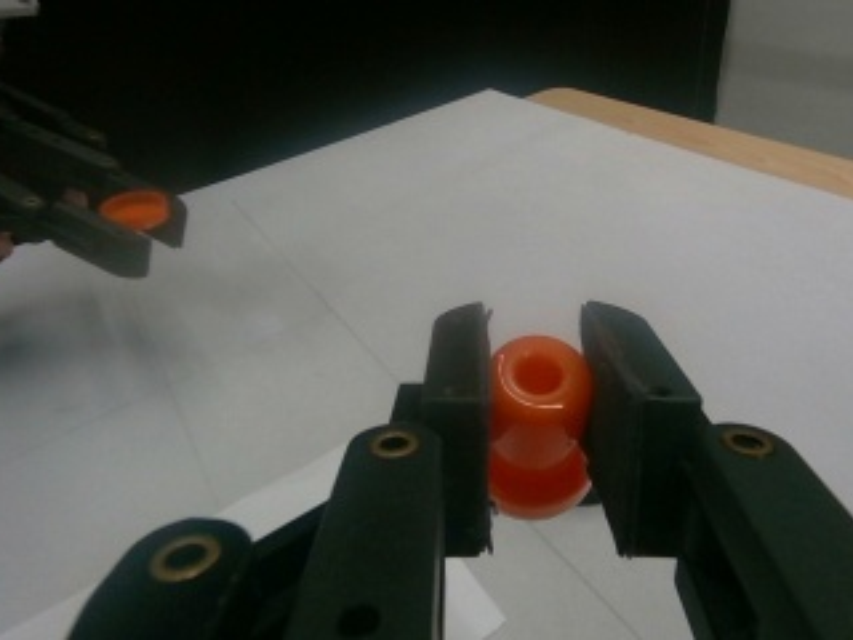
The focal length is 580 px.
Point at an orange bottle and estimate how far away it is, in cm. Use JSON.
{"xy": [542, 377], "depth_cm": 9.4}
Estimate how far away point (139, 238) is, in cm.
24.8
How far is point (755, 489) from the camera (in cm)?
6.1
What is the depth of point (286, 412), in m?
0.27
